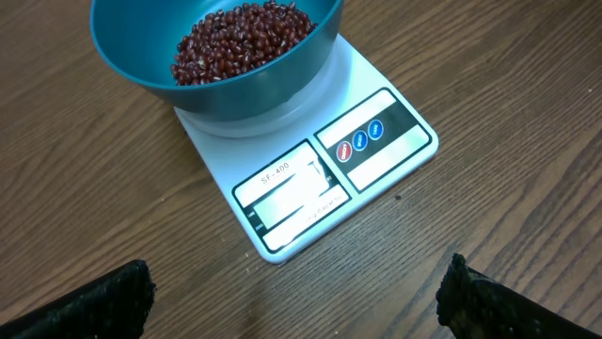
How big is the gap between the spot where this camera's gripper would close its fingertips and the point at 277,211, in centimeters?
12.0

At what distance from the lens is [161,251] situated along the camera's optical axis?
23.5 centimetres

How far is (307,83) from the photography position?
0.203 metres

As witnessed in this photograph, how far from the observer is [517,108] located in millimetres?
236

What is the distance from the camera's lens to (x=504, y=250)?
0.200 meters

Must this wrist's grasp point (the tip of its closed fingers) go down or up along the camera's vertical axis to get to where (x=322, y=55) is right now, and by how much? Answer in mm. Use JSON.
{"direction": "up", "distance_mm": 106}

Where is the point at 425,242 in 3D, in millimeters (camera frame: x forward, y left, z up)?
(209, -85, -49)

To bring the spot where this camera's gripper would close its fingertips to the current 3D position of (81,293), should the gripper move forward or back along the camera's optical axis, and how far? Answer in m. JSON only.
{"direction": "back", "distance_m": 0.025}

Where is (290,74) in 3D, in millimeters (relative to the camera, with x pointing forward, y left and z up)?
(175, 7, 55)

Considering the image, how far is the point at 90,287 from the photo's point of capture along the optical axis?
7.3cm

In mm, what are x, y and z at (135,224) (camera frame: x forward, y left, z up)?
(247, 135, -44)

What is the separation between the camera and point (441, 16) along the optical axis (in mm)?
280

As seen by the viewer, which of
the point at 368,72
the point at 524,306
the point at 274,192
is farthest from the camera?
the point at 368,72

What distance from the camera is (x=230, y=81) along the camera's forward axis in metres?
0.154

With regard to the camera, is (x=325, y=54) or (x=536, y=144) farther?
(x=536, y=144)

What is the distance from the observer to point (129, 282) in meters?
0.084

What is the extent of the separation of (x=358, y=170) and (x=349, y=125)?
0.116ft

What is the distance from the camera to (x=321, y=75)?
23.2 cm

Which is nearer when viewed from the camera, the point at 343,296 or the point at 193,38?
the point at 343,296

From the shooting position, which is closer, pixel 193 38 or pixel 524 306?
pixel 524 306

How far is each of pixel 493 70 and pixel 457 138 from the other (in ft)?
0.238

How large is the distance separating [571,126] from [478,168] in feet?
0.252

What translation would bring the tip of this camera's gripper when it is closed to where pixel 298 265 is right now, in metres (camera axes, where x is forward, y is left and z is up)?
(0.121, 0.001, -0.033)

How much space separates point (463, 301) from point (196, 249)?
7.61 inches

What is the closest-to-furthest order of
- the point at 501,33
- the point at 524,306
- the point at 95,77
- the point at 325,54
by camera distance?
the point at 524,306 < the point at 325,54 < the point at 501,33 < the point at 95,77

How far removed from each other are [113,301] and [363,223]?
0.171 meters

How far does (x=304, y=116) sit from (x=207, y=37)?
0.344 ft
